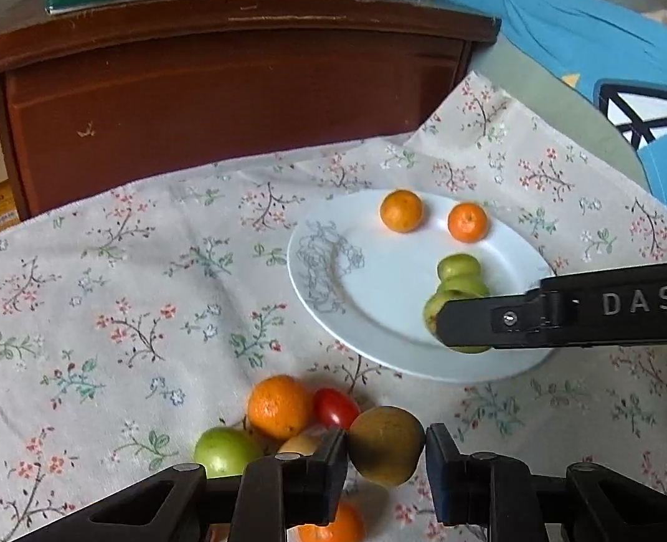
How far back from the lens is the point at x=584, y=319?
108 millimetres
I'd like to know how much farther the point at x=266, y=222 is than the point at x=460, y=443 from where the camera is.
134 millimetres
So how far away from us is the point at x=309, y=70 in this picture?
388 millimetres
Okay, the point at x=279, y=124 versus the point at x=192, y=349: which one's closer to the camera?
the point at x=192, y=349
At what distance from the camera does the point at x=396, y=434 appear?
141 millimetres
